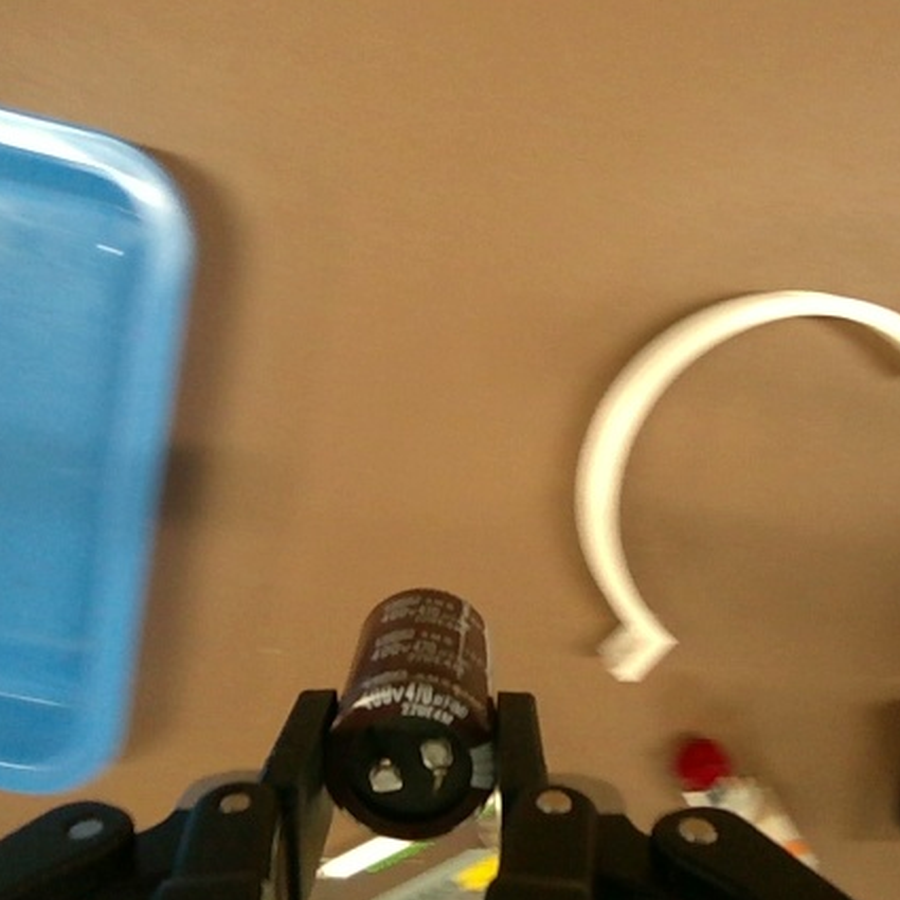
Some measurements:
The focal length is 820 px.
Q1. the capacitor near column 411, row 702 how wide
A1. Approx. 3 cm.

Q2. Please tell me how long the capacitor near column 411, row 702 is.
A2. Approx. 5 cm.

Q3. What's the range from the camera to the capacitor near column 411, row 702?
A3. Approx. 14 cm.

